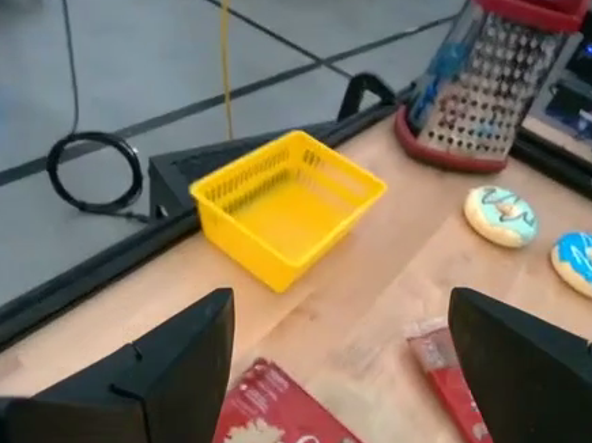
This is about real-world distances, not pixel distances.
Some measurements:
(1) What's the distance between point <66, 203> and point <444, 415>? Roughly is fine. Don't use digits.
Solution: One hundred forty-six centimetres
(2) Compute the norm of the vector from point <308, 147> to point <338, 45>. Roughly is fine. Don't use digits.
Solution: Two hundred sixty-nine centimetres
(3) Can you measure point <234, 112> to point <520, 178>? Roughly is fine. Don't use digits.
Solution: One hundred sixty-seven centimetres
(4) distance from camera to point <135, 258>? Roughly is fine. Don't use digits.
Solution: Thirty-five centimetres
